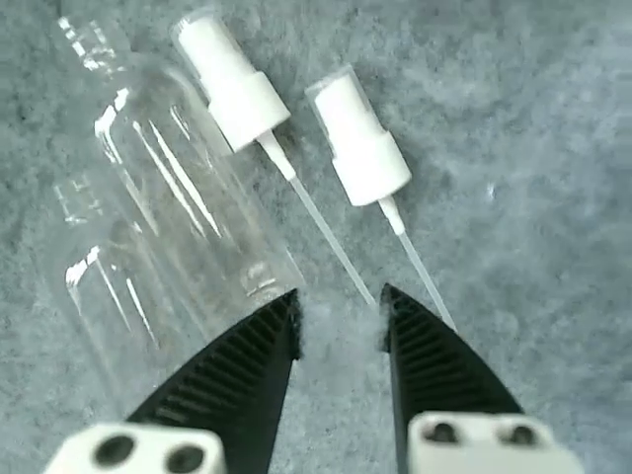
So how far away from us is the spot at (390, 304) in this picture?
12 centimeters
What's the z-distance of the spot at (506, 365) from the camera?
19 centimeters
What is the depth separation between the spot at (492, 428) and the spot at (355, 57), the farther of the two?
8 centimeters
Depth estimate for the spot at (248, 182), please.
17 centimeters
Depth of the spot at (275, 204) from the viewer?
17 centimeters
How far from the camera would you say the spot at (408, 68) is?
15 centimeters
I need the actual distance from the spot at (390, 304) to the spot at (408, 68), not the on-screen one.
8 centimeters
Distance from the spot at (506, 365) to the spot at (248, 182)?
13 centimeters
